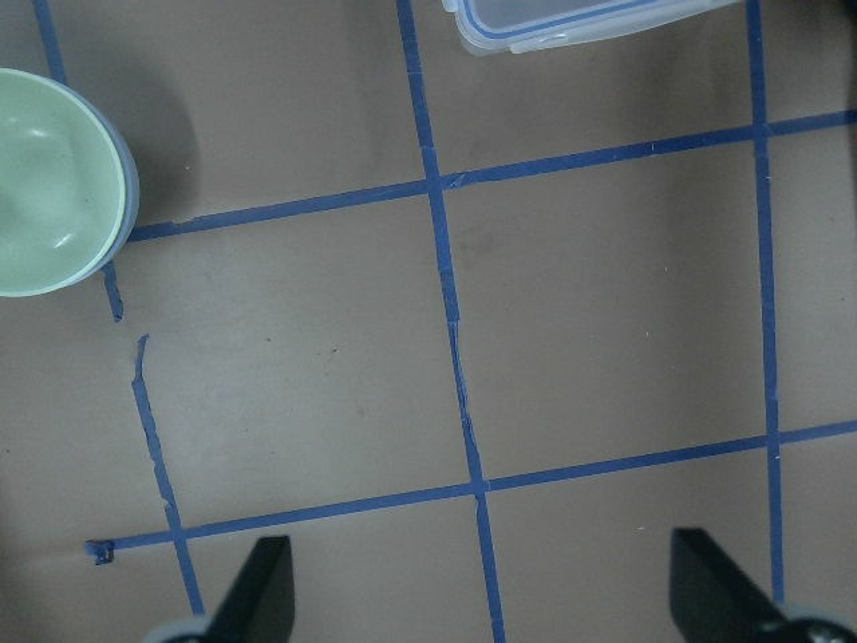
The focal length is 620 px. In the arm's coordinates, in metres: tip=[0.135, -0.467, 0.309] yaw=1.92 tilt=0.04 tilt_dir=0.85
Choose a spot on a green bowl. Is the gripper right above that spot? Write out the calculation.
Green bowl: at (63, 177)
Where the gripper would land: (440, 337)
Gap right in the picture ≈ -0.262 m
Gap up in the picture ≈ 0.122 m
Picture right, in the arm's axes = (cos(yaw), sin(yaw)) = (cos(1.92), sin(1.92)) = (-0.342, 0.940)
Picture up, in the arm's axes = (-sin(yaw), cos(yaw)) = (-0.940, -0.342)
Move = gap right · picture right + gap up · picture up = -0.262 · (-0.342, 0.940) + 0.122 · (-0.940, -0.342) = (-0.025, -0.288) m
Target = tip + move = (0.135, -0.467) + (-0.025, -0.288) = (0.110, -0.755) m
Distance to move = √((-0.025)² + (-0.288)²) = 0.289 m
Lined up (within 0.02 m)? 0.289 ≥ 0.02, so no
